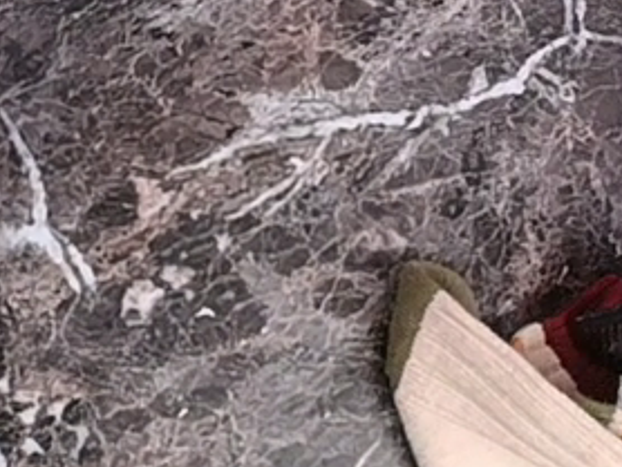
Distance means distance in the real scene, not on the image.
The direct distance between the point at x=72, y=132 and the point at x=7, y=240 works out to 44 mm.
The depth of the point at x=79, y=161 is 257 mm.
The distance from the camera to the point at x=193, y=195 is 267 mm.
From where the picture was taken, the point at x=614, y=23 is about 322 mm away.
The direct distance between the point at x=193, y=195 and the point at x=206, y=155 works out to 15 mm.
